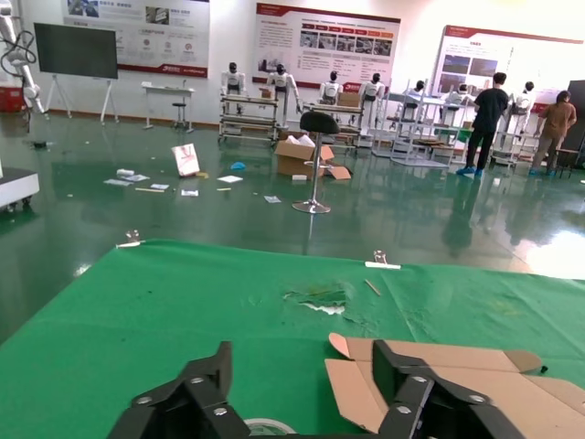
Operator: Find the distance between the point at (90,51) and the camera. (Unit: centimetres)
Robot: 526.9 centimetres
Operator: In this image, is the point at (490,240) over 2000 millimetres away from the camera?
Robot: yes
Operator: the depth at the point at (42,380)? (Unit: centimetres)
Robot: 42.1 centimetres
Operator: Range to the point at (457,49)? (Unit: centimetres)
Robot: 544.4 centimetres
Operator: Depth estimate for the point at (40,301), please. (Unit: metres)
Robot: 1.612 metres
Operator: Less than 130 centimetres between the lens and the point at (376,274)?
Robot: yes
